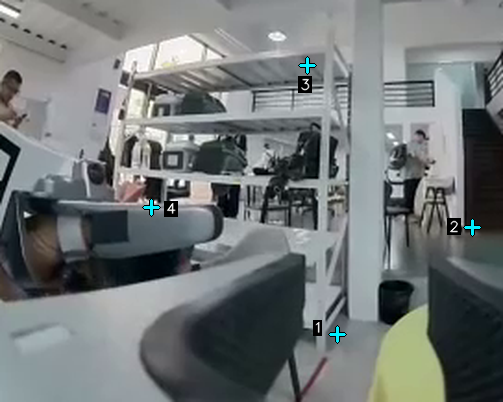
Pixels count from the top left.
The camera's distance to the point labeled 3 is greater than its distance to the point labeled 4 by 1.71 m.
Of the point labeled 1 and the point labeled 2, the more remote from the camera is the point labeled 2.
